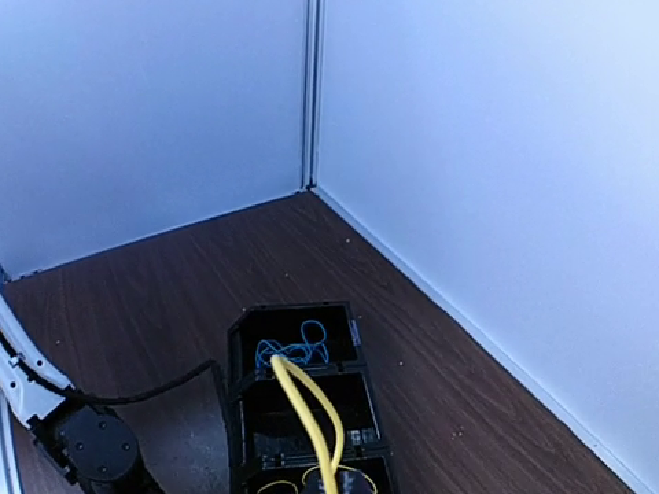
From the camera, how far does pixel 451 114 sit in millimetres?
675

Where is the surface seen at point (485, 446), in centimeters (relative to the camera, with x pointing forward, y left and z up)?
(56.8, -21.1, -27.0)

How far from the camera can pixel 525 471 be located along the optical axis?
1.756ft

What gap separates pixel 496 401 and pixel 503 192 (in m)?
0.303

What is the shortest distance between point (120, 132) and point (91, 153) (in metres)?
0.067

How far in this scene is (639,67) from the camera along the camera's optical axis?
1.326ft

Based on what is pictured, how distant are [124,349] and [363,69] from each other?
0.639 metres

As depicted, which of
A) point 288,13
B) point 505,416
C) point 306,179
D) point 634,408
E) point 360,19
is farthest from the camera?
point 306,179

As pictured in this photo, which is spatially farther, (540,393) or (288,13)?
(288,13)

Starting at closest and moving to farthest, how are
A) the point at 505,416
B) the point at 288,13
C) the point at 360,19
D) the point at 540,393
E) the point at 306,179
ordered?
the point at 505,416
the point at 540,393
the point at 360,19
the point at 288,13
the point at 306,179

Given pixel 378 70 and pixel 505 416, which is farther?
pixel 378 70

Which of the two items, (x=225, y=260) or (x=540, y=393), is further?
(x=225, y=260)

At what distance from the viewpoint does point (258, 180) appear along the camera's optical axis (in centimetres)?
104.1

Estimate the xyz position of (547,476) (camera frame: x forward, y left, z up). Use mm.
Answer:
(527, -292, -309)

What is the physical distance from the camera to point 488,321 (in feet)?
2.412

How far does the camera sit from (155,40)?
0.737 m

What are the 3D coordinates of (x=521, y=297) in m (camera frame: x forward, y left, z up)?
(0.658, -0.287, -0.075)

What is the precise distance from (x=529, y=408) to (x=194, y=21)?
0.855 meters

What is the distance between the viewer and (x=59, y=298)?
732 mm

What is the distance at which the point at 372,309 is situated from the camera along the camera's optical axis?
30.26 inches

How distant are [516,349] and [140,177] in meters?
0.761

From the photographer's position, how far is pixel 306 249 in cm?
88.8

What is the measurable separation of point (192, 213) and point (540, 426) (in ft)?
2.602
